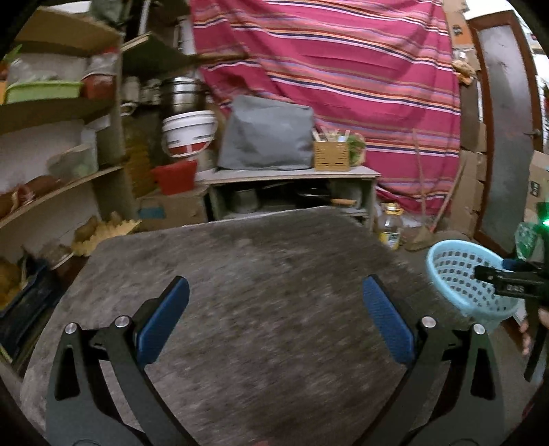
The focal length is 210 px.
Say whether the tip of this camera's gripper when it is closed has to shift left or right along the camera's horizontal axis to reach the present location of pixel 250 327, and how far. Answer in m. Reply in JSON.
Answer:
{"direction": "left", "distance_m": 0.031}

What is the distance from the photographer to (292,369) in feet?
0.63

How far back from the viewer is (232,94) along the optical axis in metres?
1.11

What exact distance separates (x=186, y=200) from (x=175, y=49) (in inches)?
32.38

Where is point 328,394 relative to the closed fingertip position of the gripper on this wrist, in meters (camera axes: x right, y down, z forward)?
(0.056, 0.144, 0.026)

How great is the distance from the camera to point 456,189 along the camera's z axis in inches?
48.96

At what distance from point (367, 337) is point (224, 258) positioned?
30.2cm

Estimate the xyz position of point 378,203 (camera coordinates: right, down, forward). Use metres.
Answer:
(0.701, -0.101, 1.304)

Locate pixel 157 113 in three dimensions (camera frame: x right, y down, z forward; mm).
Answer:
(-677, -610, 985)

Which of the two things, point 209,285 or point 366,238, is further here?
point 366,238

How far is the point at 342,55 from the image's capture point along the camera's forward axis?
931 millimetres

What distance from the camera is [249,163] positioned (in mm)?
1023

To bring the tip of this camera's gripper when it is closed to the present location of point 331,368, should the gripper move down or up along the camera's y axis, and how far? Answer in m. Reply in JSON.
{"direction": "down", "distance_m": 0.132}

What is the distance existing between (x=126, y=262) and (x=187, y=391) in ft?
1.16

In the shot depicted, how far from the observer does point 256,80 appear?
3.372 feet

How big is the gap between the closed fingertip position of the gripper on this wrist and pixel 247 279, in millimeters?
237

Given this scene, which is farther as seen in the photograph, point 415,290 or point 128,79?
point 128,79

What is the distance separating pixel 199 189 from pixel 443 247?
89.3 centimetres

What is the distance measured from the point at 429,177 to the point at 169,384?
1722 mm

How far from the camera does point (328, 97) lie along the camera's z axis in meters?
1.06

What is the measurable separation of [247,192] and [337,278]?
0.75 m

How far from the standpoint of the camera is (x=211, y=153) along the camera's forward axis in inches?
42.70

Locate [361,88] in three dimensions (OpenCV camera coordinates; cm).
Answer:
(52.8, -79.4, 103.5)

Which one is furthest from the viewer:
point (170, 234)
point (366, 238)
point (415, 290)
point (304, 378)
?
point (170, 234)

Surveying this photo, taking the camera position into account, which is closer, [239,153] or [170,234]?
[170,234]

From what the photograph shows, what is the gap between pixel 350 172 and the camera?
86.6cm

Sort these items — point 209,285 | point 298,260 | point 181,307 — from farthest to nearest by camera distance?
point 298,260
point 209,285
point 181,307
